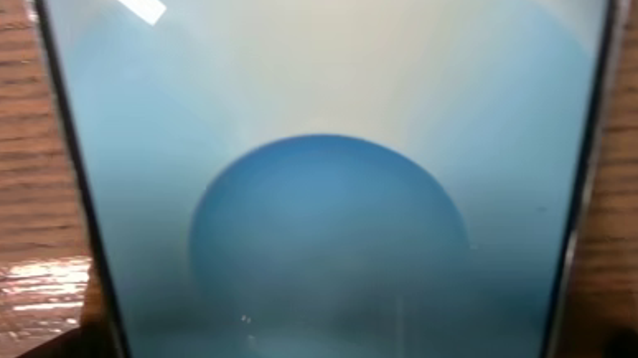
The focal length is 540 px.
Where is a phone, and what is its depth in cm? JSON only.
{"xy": [328, 71], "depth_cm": 7.1}
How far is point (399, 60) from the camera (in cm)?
7.1
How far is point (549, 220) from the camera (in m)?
0.080
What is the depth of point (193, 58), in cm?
7.0
